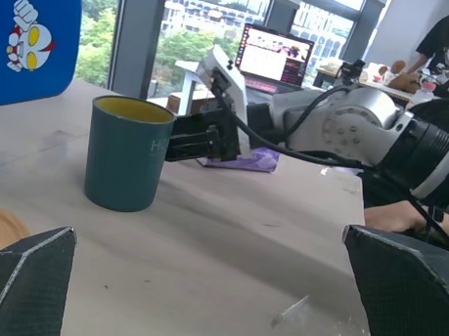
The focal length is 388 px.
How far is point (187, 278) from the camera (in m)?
0.300
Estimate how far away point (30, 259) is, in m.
0.074
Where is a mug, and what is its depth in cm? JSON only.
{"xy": [125, 150], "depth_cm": 34.7}
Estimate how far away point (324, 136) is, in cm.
35.3
